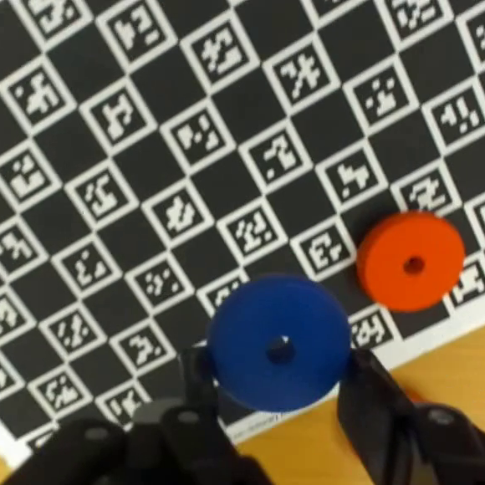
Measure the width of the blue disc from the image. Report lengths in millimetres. 38mm
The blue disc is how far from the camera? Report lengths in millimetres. 161mm
